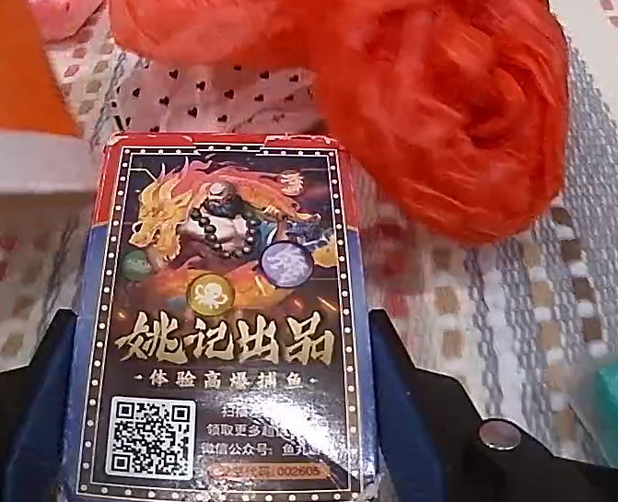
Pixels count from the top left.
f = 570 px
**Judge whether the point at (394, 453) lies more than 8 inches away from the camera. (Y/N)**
N

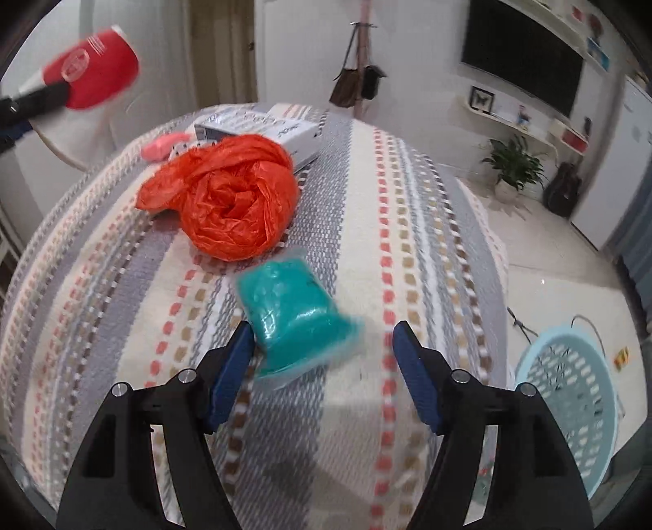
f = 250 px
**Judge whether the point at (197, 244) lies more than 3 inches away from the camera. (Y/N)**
Y

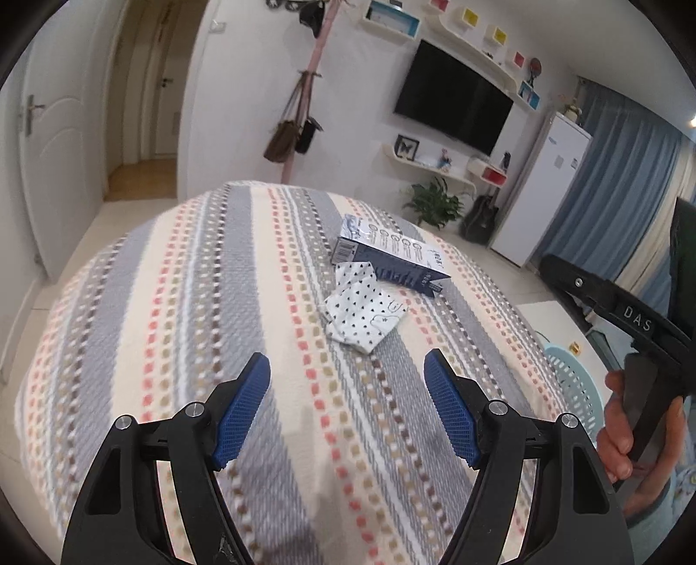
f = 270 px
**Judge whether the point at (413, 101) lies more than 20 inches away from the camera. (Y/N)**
Y

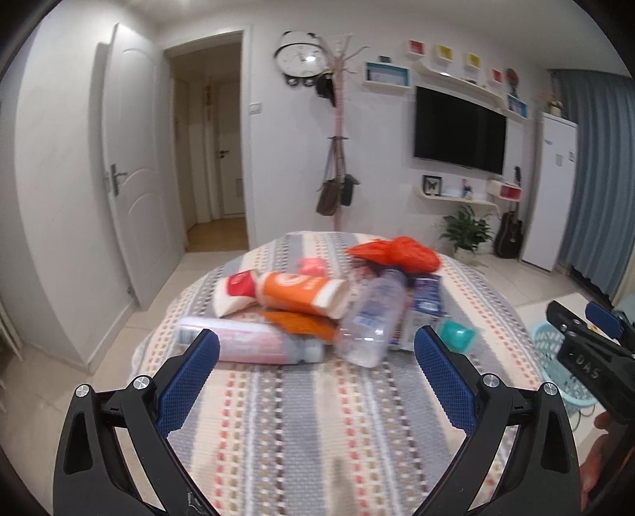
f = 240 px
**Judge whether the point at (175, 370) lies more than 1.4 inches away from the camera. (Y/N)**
Y

